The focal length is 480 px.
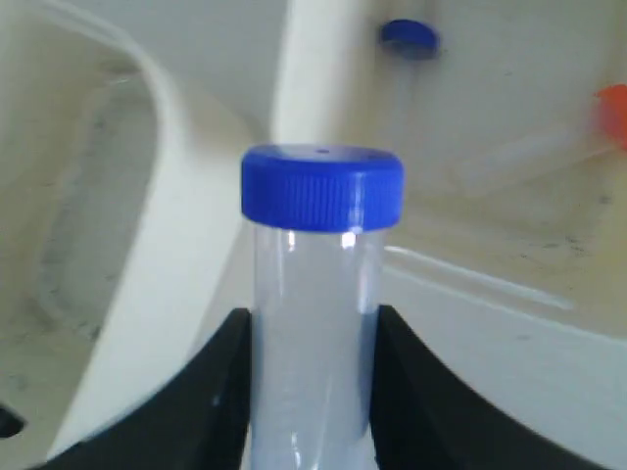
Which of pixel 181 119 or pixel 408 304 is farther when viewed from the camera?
pixel 408 304

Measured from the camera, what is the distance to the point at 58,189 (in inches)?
15.02

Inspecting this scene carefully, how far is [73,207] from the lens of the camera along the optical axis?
38.8 cm

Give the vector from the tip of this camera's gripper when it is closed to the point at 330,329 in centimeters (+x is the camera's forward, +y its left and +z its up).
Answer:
(-3.0, -0.4, 1.0)

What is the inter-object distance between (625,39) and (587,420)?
0.226 metres

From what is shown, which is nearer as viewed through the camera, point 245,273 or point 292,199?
point 292,199

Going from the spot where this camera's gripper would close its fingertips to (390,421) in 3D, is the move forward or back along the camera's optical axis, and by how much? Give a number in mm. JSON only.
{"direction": "back", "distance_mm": 48}

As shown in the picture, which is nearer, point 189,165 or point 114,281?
point 189,165

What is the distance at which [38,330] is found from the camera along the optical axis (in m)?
0.383

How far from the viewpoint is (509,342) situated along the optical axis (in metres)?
0.301

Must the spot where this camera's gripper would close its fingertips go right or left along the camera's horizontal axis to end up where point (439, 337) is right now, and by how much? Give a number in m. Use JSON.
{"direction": "right", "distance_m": 0.083}

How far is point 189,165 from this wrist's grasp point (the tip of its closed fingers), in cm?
14.6

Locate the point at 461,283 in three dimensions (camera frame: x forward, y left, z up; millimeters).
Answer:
(310, -96, -45)

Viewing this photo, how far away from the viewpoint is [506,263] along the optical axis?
0.993 feet

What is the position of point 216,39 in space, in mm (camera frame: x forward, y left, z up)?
(361, 72, 129)

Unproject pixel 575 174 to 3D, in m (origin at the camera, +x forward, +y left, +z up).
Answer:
(0.293, -0.158, 0.023)

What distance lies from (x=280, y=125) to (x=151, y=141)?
0.104m

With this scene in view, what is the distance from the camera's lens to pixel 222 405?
0.073m

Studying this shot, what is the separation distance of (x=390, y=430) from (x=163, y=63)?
361mm

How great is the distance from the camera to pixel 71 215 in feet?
1.275

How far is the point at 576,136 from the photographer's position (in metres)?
0.292

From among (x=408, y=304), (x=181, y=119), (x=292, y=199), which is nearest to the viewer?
(x=292, y=199)

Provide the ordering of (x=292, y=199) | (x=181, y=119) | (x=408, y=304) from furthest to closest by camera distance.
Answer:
(x=408, y=304) > (x=181, y=119) > (x=292, y=199)

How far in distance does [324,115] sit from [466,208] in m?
0.115

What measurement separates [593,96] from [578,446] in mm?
208

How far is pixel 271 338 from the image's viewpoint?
0.304 ft

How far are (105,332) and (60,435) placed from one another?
0.054m
